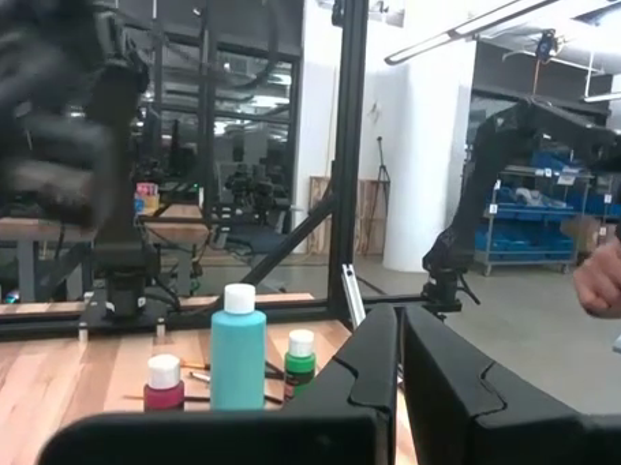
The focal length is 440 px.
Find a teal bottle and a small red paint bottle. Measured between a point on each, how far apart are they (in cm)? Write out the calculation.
Teal bottle: pixel (236, 322), depth ≈ 39.9 cm
Small red paint bottle: pixel (164, 387), depth ≈ 38.4 cm
Offset in the image plane ≈ 8.1 cm
Depth offset = 39.9 - 38.4 = 1.5 cm
Straight-line distance = √(offset in the image plane² + depth offset²) = √(8.1² + 1.5²) = 8.2 cm
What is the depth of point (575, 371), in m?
2.556
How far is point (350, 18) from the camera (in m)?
0.755
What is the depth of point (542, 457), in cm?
4.2
